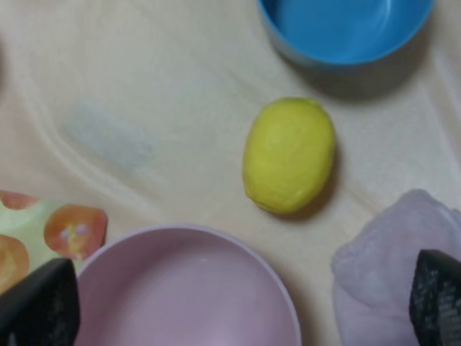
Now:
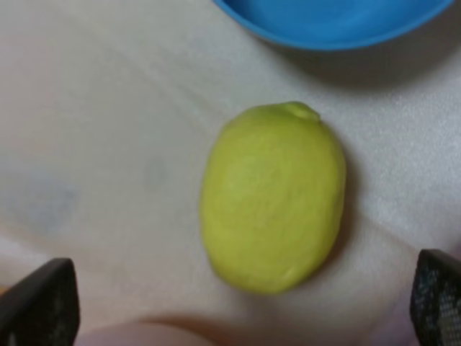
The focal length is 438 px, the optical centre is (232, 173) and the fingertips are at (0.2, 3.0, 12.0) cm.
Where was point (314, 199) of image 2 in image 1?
[318, 147]
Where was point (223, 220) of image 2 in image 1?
[263, 156]
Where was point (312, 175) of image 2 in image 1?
[318, 134]
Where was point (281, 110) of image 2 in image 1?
[301, 99]
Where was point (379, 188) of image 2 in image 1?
[353, 163]
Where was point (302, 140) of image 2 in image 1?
[313, 115]
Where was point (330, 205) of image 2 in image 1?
[327, 153]
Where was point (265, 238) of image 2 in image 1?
[287, 168]
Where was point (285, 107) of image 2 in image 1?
[303, 98]
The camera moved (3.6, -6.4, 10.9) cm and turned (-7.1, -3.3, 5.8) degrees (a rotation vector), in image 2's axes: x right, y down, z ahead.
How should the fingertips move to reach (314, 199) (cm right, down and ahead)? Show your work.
Match in image 1: (318, 147)
Lens distortion: small
Without the rotation = (318, 147) rotated by (7.1, 3.3, -5.8) degrees = (340, 81)
Disparity in y = 81 - 199 = -118 px
Pixels from centre = 81 - 173 = -92 px
Depth = (focal length × move down - pixels from centre × move ahead) / disparity = (438 × (-6.4) - (-92) × 10.9) / (-118) = (-2803.2 - (-1002.8)) / (-118) = -1800.4 / (-118) = 15.3 cm
Right of the camera = (x - centre x) × depth / focal length = (314 - 232) × 15.3 / 438 = 2.9 cm
Down from the camera = (y - centre y) × depth / focal length = (199 - 173) × 15.3 / 438 = 0.9 cm
From the fingertips = (right, down, depth) - fingertips = (2.9, 0.9, 15.3) - (0.2, 3.0, 12.0) = (2.7, -2.1, 3.3) cm
Between the fingers? no
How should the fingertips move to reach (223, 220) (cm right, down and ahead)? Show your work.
Match in image 1: (263, 156)
Lens distortion: small
Without the rotation = (263, 156) rotated by (7.1, 3.3, -5.8) degrees = (284, 97)
Disparity in y = 97 - 220 = -123 px
Pixels from centre = 97 - 173 = -76 px
Depth = (focal length × move down - pixels from centre × move ahead) / disparity = (438 × (-6.4) - (-76) × 10.9) / (-123) = (-2803.2 - (-828.4)) / (-123) = -1974.8 / (-123) = 16.1 cm
Right of the camera = (x - centre x) × depth / focal length = (223 - 232) × 16.1 / 438 = -0.3 cm
Down from the camera = (y - centre y) × depth / focal length = (220 - 173) × 16.1 / 438 = 1.7 cm
From the fingertips = (right, down, depth) - fingertips = (-0.3, 1.7, 16.1) - (0.2, 3.0, 12.0) = (-0.5, -1.3, 4.1) cm
Between the fingers? no
